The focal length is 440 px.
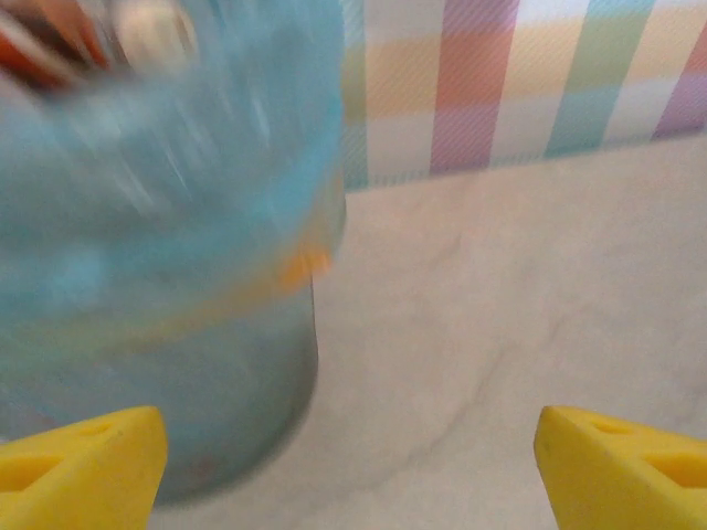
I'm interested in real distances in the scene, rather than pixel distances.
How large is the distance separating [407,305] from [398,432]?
0.418ft

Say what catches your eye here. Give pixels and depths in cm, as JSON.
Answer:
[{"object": "bin", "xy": [166, 277], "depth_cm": 13.8}]

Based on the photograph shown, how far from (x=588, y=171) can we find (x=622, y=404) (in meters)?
0.338

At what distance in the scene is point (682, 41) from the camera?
548mm

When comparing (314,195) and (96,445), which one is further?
(314,195)

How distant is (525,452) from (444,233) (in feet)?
0.810

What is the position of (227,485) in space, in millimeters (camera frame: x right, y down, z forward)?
(-86, 157, 309)

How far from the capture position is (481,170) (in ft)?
1.892

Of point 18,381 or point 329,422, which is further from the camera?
point 329,422

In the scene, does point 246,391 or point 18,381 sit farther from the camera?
point 246,391

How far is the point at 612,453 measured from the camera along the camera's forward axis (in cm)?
6.9

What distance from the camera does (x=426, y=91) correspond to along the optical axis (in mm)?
519

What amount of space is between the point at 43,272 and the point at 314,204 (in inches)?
3.61

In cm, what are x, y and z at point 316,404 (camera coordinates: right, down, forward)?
(-2.5, 11.2, 35.0)

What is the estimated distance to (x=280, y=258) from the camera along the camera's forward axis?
0.157 metres

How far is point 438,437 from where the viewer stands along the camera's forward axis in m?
0.326

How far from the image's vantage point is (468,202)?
528 millimetres

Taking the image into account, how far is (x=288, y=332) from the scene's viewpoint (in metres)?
0.266
